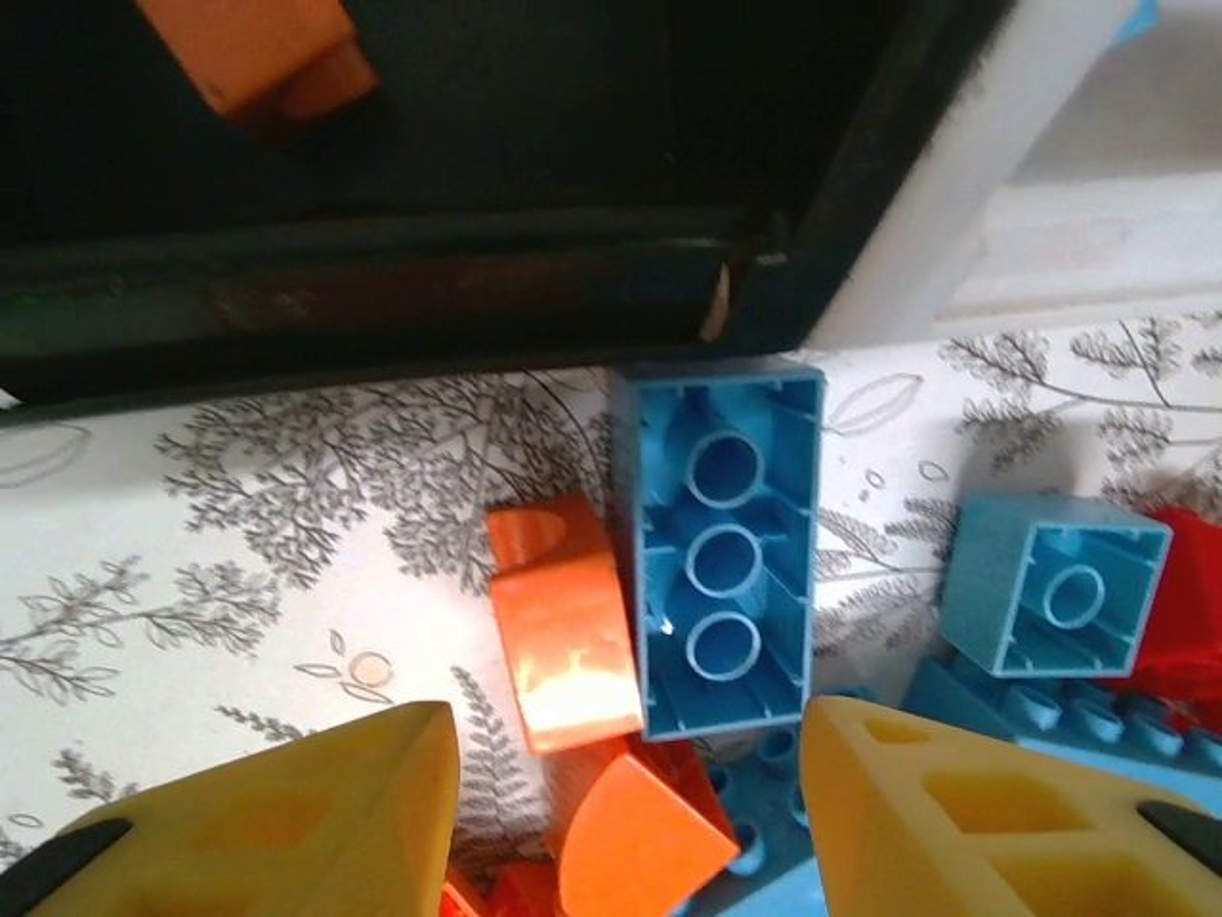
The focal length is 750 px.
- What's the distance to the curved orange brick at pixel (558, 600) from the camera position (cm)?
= 11.1
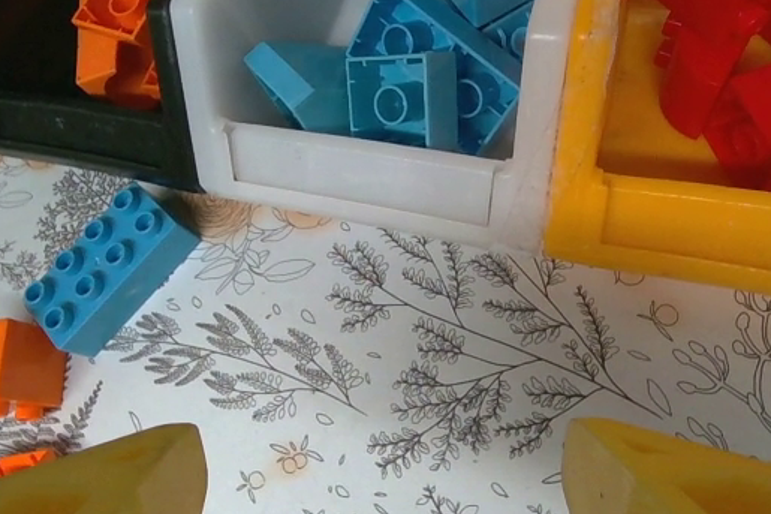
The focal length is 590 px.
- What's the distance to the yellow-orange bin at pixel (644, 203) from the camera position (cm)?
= 15.7
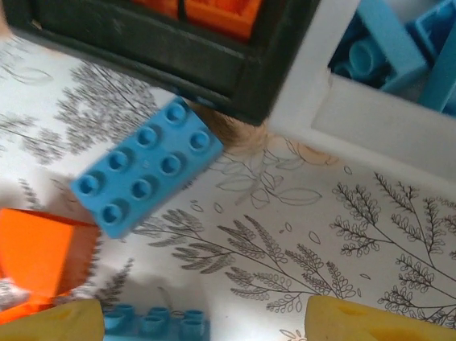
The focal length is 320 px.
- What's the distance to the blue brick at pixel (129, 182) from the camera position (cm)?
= 13.5
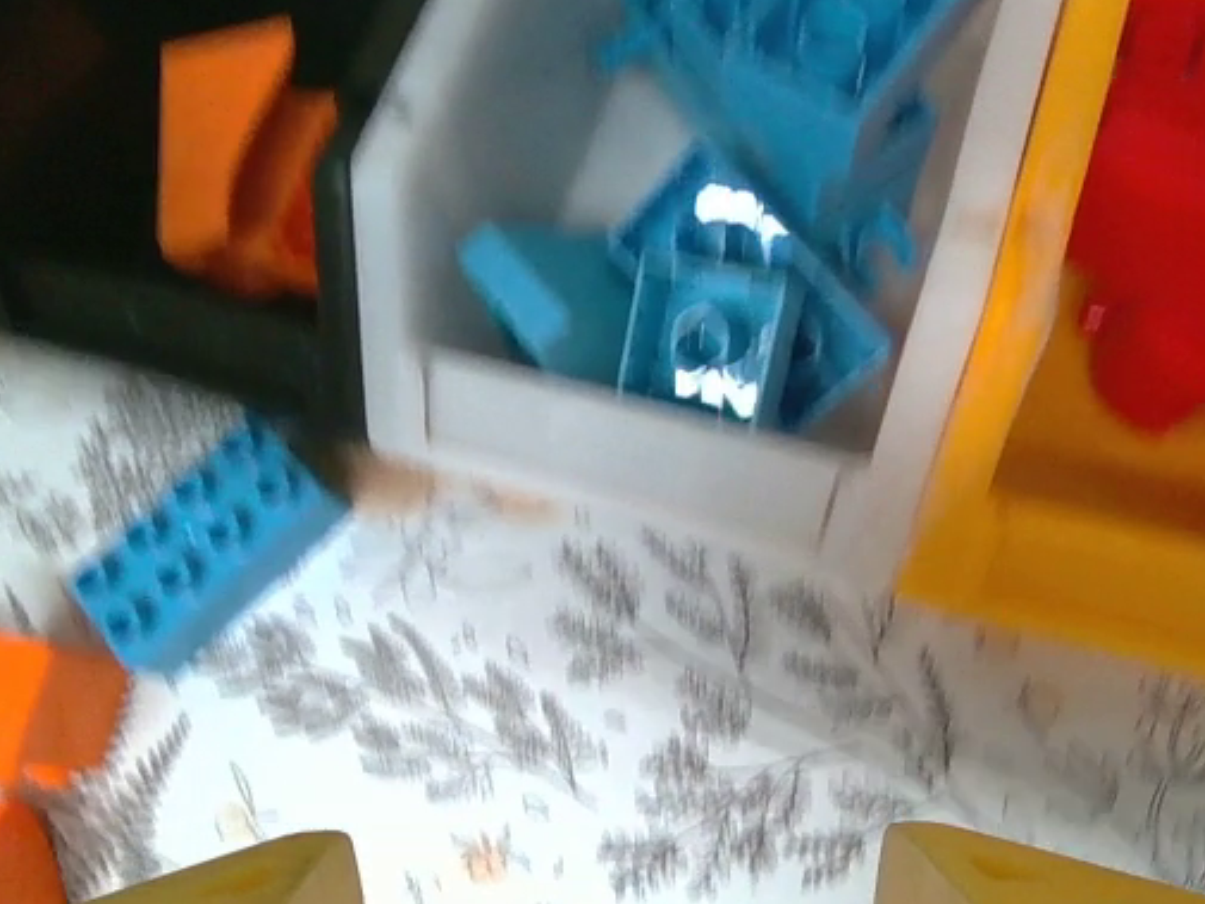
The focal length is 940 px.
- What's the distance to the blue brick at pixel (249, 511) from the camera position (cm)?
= 22.7
